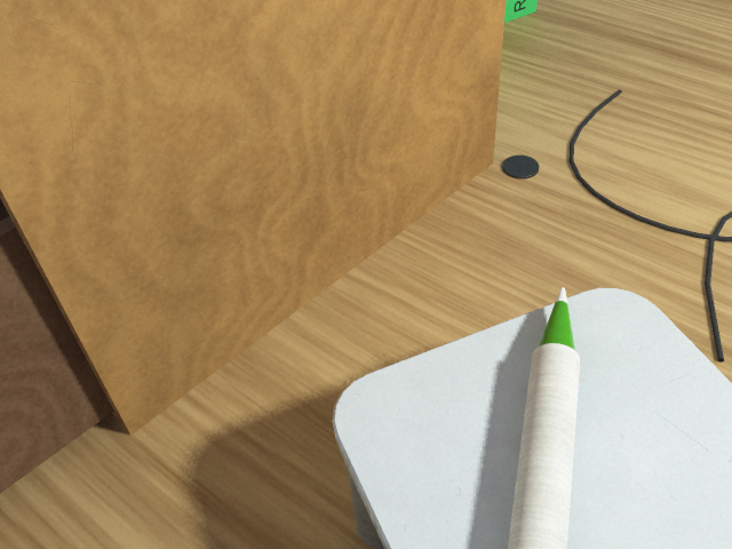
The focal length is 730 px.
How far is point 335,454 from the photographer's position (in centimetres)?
35.1

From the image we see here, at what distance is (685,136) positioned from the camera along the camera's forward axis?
1.670 feet

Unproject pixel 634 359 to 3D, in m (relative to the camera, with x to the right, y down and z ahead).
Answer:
(0.106, 0.034, 0.289)

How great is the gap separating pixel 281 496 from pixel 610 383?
0.155m

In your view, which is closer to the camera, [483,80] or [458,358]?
[458,358]

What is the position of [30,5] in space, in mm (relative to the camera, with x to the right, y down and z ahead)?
(-106, -85, 231)

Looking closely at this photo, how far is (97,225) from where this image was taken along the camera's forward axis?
0.290 meters

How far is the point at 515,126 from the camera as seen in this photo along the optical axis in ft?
1.737

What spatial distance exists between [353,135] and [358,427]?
0.542 ft

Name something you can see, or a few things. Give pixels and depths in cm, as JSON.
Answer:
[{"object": "coin", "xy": [520, 167], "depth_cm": 49.3}]

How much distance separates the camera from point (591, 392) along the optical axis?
11.00 inches

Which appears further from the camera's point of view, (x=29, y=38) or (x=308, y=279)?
(x=308, y=279)

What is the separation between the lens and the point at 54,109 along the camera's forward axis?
254mm

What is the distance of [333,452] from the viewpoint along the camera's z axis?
1.154ft

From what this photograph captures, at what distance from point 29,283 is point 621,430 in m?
0.236

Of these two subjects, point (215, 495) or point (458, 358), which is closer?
point (458, 358)

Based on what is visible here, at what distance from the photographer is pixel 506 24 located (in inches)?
25.03

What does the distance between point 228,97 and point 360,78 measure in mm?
81
